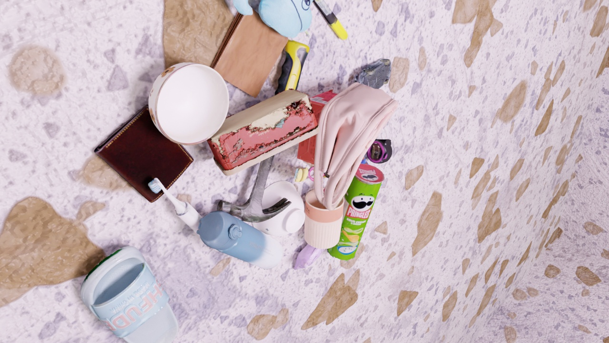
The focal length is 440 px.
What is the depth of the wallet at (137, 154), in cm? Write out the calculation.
Edges: (119, 126), (174, 182)
Physical size ≈ 11.3 cm
Apparent size = √((174 − 119)² + (182 − 126)²) = 78 px
Distance from the camera = focal length × physical size / apparent size = 440 × 11.3 / 78 = 63.7 cm
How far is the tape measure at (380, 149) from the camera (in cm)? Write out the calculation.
Edges: (366, 152), (392, 152)
Physical size ≈ 5.8 cm
Apparent size = 392 − 366 = 26 px
Distance from the camera = focal length × physical size / apparent size = 440 × 5.8 / 26 = 98.2 cm
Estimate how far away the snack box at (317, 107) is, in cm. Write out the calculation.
Edges: (329, 90), (304, 161)
Physical size ≈ 14.2 cm
Apparent size = √((329 − 304)² + (161 − 90)²) = 75 px
Distance from the camera = focal length × physical size / apparent size = 440 × 14.2 / 75 = 83.3 cm
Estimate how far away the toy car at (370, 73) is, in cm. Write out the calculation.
Edges: (355, 76), (390, 76)
Physical size ≈ 7.3 cm
Apparent size = 390 − 355 = 35 px
Distance from the camera = focal length × physical size / apparent size = 440 × 7.3 / 35 = 91.8 cm
